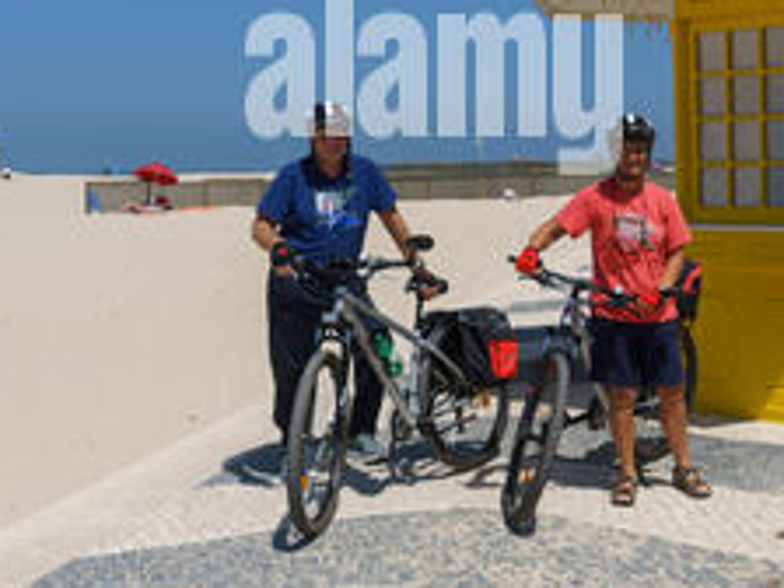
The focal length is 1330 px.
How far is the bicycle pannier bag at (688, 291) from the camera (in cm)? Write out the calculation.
Edge pixels: (694, 259), (683, 324)
True size ~ 32.2 cm
Size in pixels = sqrt((694 - 683)**2 + (324 - 259)**2) = 66 px
Depth = focal length * true size / size in pixels = 1330 * 32.2 / 66 = 648.9 cm
